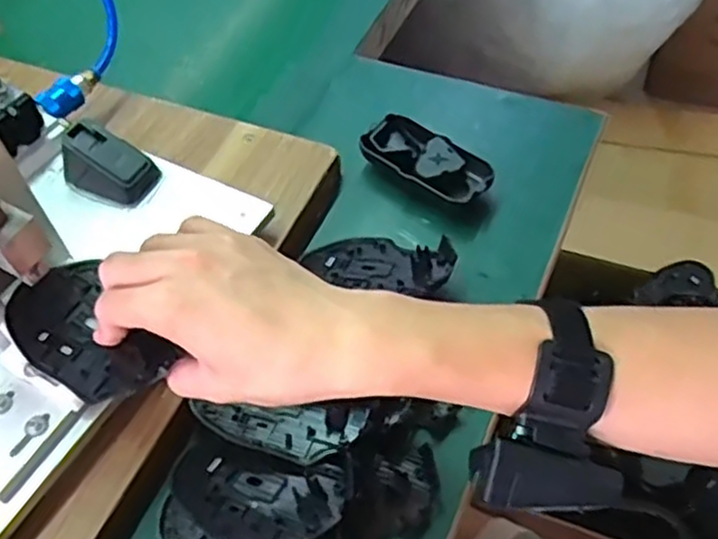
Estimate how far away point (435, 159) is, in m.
0.570
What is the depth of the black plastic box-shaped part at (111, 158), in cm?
52.8
